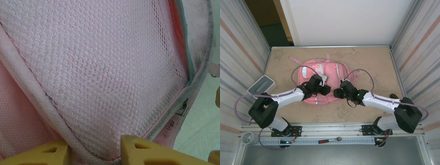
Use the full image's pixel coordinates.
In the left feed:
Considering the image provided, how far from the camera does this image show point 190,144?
9.00 inches

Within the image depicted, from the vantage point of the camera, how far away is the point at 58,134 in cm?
8.8

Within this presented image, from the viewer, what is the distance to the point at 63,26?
0.263 ft

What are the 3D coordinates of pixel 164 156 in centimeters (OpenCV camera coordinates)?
(1.8, 2.4, 7.6)

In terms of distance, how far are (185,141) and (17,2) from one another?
205 mm

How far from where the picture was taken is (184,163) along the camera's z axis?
2.82 inches

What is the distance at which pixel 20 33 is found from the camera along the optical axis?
0.234ft

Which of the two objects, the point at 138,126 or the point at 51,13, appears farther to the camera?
the point at 138,126

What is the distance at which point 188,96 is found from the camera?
130 millimetres

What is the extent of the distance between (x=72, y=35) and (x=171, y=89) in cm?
6.7

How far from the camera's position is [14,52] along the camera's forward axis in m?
0.071

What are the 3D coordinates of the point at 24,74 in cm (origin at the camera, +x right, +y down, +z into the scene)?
(-2.9, -0.3, 7.2)

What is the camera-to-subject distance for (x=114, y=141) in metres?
0.096

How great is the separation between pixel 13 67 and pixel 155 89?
0.228ft

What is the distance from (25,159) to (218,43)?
270 mm

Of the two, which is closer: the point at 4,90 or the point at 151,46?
the point at 4,90

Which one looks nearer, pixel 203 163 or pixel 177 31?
pixel 203 163

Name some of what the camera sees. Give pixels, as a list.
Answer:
- mesh pocket (95, 44)
